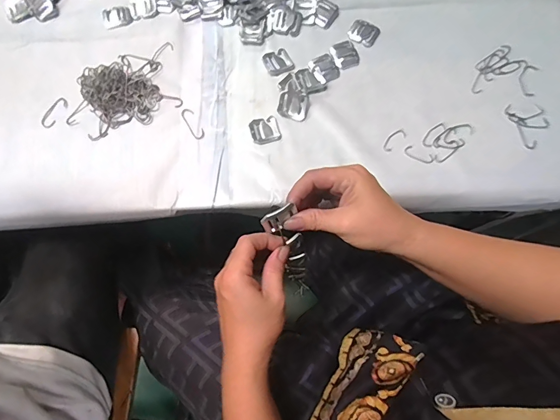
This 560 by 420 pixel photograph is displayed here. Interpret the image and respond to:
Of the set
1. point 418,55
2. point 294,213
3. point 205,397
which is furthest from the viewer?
point 418,55

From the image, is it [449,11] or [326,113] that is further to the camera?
[449,11]

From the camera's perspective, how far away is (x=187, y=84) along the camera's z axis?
1.554ft

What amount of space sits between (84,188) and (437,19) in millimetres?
489

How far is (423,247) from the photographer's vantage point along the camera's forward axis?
1.094ft

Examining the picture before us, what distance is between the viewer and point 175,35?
0.494m

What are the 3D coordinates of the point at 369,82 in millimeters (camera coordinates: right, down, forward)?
(110, -157, 483)

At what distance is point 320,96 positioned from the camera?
471 mm

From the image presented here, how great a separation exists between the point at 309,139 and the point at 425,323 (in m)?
0.258

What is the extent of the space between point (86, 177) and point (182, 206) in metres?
0.122

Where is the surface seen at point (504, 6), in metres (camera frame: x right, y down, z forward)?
(0.290, -0.263, 0.517)

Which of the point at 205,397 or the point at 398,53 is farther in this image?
the point at 398,53

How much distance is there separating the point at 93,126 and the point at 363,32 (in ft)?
1.176

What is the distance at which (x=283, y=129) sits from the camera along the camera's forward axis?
0.460 meters

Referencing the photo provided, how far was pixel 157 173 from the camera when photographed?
1.482 ft

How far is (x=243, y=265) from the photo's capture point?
33.9cm

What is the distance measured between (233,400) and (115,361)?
27.6 cm

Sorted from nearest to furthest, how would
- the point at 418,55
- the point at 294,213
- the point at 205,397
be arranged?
the point at 294,213, the point at 205,397, the point at 418,55

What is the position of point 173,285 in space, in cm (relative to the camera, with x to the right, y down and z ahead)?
(-15.6, 11.0, 54.5)

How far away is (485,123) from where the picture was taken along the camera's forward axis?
46.5 centimetres

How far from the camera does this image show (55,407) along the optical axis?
410 mm

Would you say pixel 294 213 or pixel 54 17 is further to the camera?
pixel 54 17

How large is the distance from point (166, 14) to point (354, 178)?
13.92 inches
